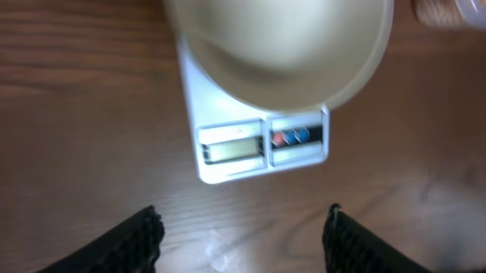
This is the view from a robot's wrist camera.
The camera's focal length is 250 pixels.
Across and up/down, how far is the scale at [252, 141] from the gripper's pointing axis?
0.3 inches to the right / 1.8 inches down

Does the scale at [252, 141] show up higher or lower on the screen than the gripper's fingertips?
Higher

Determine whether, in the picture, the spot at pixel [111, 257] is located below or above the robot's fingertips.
Below

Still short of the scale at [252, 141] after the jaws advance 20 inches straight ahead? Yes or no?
No

